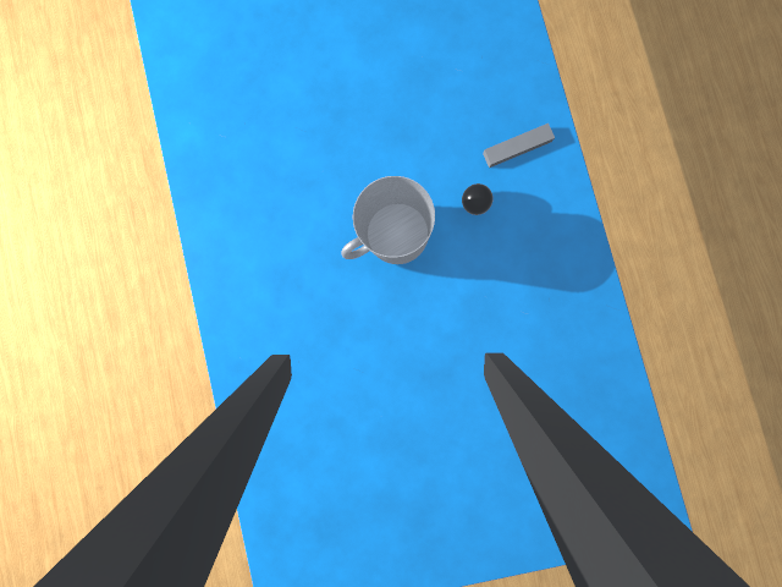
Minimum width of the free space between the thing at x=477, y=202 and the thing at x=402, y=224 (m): 0.05 meters
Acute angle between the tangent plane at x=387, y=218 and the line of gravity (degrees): 90 deg
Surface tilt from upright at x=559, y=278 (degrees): 90 deg
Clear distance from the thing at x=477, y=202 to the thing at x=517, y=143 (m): 0.03 meters
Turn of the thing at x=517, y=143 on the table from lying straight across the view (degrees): 22 deg
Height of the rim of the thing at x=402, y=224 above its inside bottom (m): 0.09 meters
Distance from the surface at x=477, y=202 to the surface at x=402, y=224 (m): 0.10 meters
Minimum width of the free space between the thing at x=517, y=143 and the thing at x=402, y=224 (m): 0.11 meters
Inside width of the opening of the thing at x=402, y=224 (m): 0.09 meters
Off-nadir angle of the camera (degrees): 5 deg
